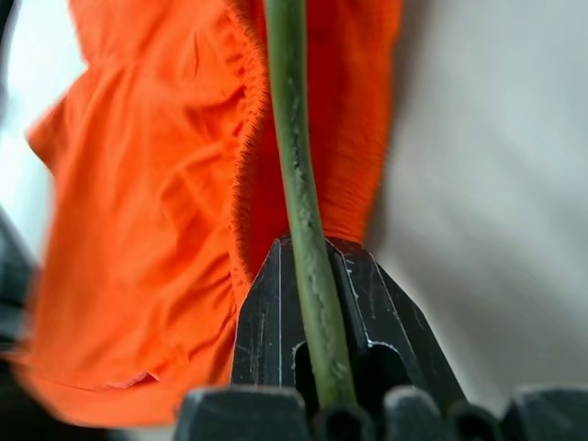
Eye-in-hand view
Q1. camera-to-spot at pixel 124,308 minus camera-to-spot at pixel 186,209, in inches?
A1. 1.3

Q2. camera-to-spot at pixel 118,197 minus camera-to-spot at pixel 197,157, in inches?
A2. 2.2

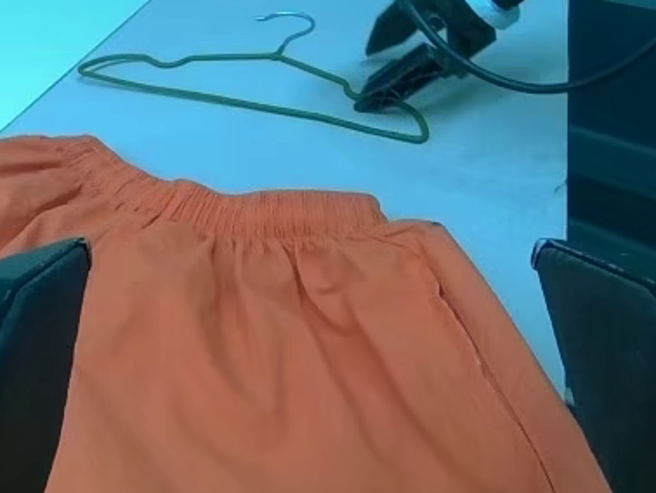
Q3. camera-to-spot at pixel 235,183 minus camera-to-spot at pixel 110,434, in inches?
A3. 6.3

